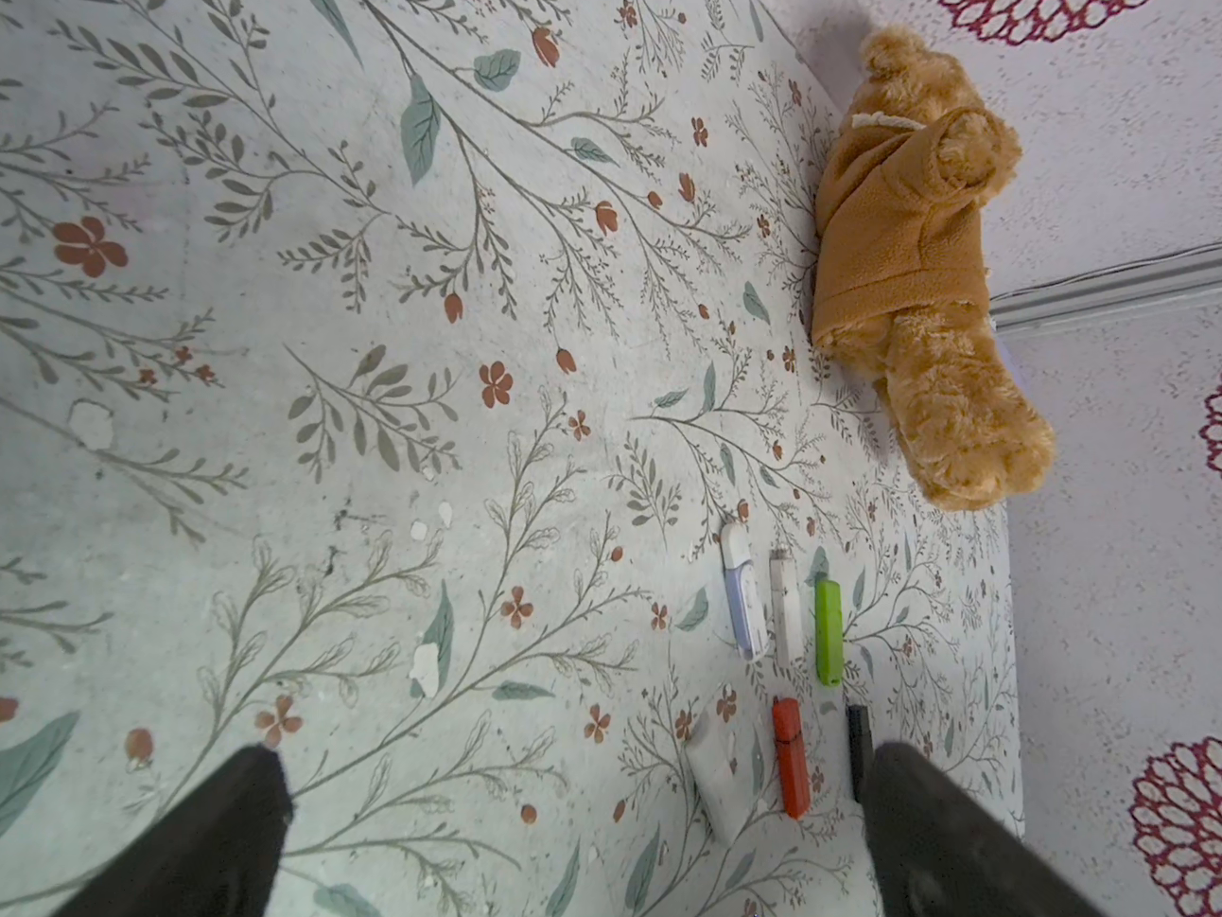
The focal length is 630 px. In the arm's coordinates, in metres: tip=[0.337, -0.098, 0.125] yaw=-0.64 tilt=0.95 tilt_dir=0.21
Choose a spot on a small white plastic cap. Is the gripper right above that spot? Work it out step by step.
Small white plastic cap: pixel (733, 538)
Spot straight below the gripper: (299, 669)
Error right in the picture ≈ 0.220 m
Error up in the picture ≈ 0.036 m
Picture right, in the arm's axes = (cos(yaw), sin(yaw)) = (cos(-0.64), sin(-0.64)) = (0.802, -0.597)
Picture up, in the arm's axes = (-sin(yaw), cos(yaw)) = (0.597, 0.802)
Move = error right × picture right + error up × picture up = 0.220 × (0.802, -0.597) + 0.036 × (0.597, 0.802) = (0.198, -0.102) m
Target = tip + move = (0.337, -0.098) + (0.198, -0.102) = (0.535, -0.200) m
Length of the move = √(0.198² + (-0.102)²) = 0.223 m
Lined up (within 0.02 m)? 0.223 ≥ 0.02, so no
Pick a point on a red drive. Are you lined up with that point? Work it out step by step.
Red drive: pixel (790, 744)
Spot straight below the gripper: (299, 669)
Error right in the picture ≈ 0.273 m
Error up in the picture ≈ -0.071 m
Picture right, in the arm's axes = (cos(yaw), sin(yaw)) = (cos(-0.64), sin(-0.64)) = (0.802, -0.597)
Picture up, in the arm's axes = (-sin(yaw), cos(yaw)) = (0.597, 0.802)
Move = error right × picture right + error up × picture up = 0.273 × (0.802, -0.597) + (-0.071) × (0.597, 0.802) = (0.177, -0.220) m
Target = tip + move = (0.337, -0.098) + (0.177, -0.220) = (0.514, -0.318) m
Length of the move = √(0.177² + (-0.220)²) = 0.282 m
Lined up (within 0.02 m)? 0.282 ≥ 0.02, so no
